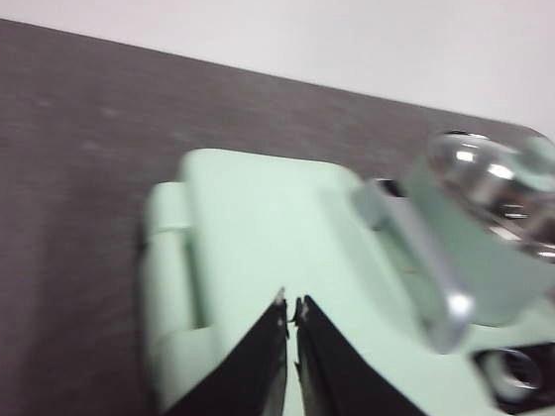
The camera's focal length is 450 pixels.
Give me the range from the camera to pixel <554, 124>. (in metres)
1.081 m.
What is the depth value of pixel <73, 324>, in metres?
0.313 m.
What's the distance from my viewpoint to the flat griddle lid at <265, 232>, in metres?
0.313 m.
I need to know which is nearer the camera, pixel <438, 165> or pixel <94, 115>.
Pixel <438, 165>.
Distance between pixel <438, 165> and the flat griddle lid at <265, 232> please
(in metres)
0.149 m.
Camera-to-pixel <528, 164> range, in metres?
0.349 m.
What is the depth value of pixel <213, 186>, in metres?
0.333 m.
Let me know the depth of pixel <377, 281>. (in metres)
0.309 m.
